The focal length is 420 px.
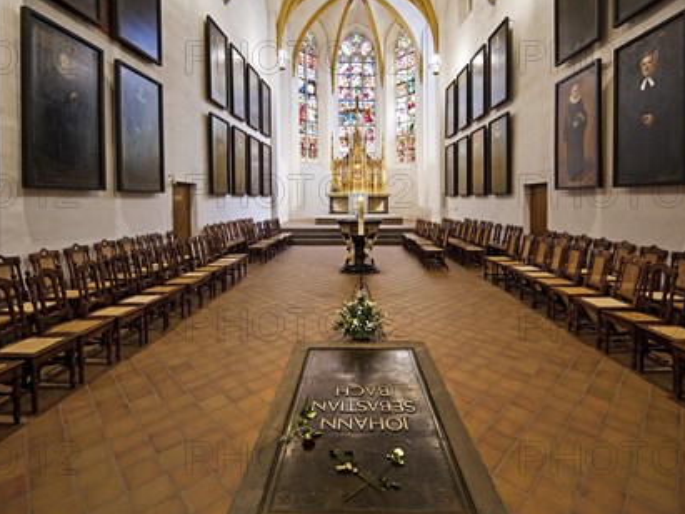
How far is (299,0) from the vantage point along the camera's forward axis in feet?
60.5

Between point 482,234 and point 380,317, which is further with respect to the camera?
point 482,234

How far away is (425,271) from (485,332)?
15.2 ft

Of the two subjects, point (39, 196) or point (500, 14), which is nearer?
point (39, 196)

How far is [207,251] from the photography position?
8686mm

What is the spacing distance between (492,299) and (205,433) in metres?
5.23

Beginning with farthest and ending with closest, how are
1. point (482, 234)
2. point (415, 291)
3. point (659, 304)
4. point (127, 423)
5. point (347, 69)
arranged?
point (347, 69)
point (482, 234)
point (415, 291)
point (659, 304)
point (127, 423)

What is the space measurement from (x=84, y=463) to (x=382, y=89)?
80.6 feet

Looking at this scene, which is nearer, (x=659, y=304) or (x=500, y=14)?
(x=659, y=304)

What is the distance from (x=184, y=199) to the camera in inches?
404

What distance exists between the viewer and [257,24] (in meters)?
15.9

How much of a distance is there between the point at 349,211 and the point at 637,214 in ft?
49.0

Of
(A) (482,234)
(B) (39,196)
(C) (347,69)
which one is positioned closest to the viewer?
(B) (39,196)

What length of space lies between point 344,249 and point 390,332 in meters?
9.27

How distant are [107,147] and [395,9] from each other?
19.6 metres

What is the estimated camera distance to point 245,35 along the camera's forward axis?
14266 millimetres

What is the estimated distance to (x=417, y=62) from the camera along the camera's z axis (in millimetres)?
22120

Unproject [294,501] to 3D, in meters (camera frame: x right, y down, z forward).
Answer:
(-0.25, 1.26, 2.24)

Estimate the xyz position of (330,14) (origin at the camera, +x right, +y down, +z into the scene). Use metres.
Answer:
(-0.65, -13.85, 23.32)

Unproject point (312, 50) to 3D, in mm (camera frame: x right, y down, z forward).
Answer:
(-1715, -11932, 23777)

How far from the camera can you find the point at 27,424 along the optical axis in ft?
10.3

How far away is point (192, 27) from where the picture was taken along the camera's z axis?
390 inches

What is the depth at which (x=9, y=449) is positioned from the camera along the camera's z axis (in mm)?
2801
